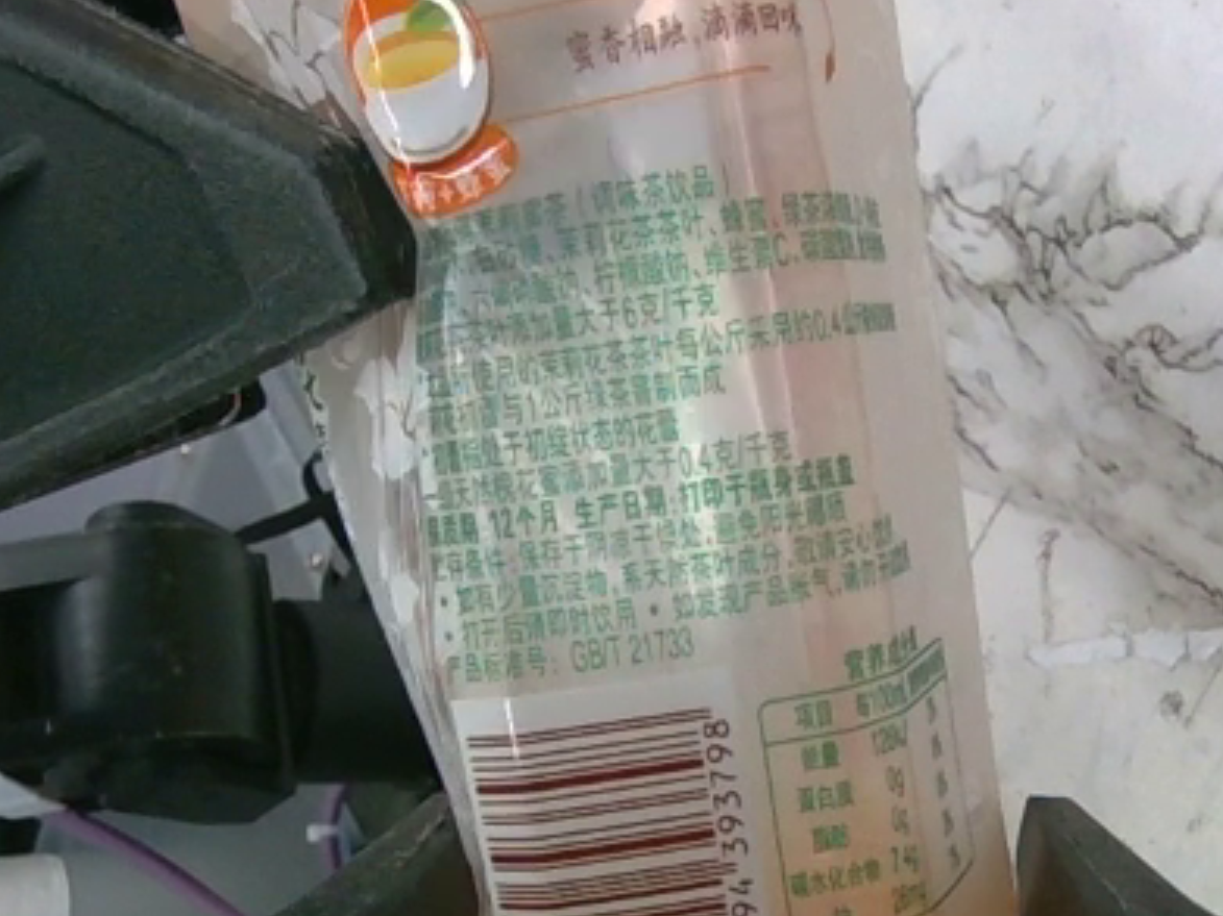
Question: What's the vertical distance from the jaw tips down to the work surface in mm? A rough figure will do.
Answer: I'd estimate 158 mm.

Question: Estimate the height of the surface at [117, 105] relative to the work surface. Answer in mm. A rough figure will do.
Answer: Its height is 224 mm.

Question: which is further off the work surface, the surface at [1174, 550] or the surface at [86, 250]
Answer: The surface at [86, 250] is higher.

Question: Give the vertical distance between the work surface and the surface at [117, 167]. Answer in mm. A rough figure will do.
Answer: It's 222 mm up.

